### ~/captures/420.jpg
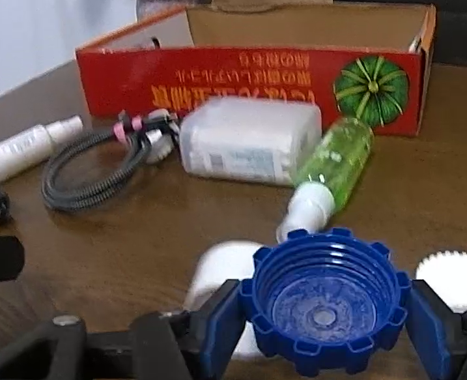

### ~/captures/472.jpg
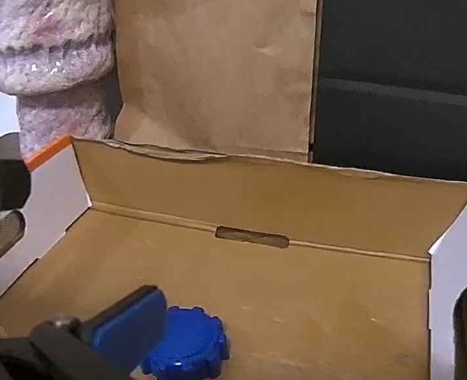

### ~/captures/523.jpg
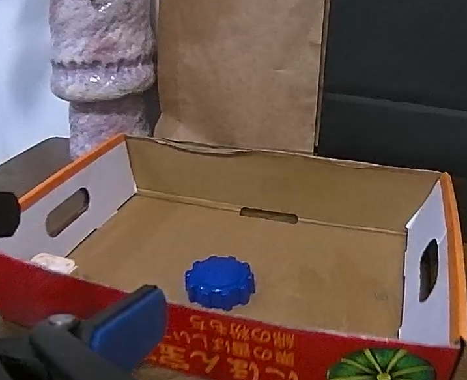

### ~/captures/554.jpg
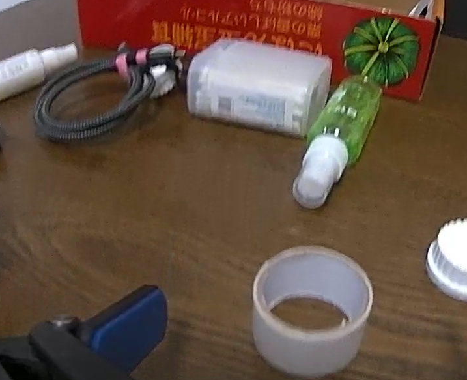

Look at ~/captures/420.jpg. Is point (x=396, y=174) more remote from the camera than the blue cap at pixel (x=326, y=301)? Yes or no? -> yes
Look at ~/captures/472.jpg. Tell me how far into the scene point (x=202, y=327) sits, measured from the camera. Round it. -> It's about 0.27 m away.
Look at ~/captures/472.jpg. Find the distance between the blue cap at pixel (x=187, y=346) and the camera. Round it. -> I'd say 0.26 m.
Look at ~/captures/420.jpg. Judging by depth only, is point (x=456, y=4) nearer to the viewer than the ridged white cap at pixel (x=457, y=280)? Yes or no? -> no
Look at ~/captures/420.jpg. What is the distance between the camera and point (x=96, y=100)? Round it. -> About 0.48 m from the camera.
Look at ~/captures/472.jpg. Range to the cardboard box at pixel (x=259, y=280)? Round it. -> Roughly 0.34 m from the viewpoint.
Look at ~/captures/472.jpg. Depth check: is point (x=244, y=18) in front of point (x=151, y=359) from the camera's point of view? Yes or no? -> no
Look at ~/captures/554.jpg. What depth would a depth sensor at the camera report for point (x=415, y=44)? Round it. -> The camera is 0.33 m from point (x=415, y=44).
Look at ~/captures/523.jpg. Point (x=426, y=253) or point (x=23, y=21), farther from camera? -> The farther one is point (x=23, y=21).
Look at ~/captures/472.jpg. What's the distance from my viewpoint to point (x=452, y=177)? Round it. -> Roughly 0.32 m from the viewpoint.
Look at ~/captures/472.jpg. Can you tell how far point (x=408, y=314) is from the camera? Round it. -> Depth: 0.29 m.
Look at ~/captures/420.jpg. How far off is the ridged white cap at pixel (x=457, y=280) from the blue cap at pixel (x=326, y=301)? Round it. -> They're about 0.09 m apart.
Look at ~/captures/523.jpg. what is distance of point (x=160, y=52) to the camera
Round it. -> It's roughly 0.56 m from the lens.
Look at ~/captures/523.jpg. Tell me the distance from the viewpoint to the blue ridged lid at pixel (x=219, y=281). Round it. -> Estimated at 0.36 m.
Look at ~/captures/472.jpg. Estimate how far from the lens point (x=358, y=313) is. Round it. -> Roughly 0.30 m.
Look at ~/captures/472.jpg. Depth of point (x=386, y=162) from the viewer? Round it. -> Its depth is about 0.33 m.
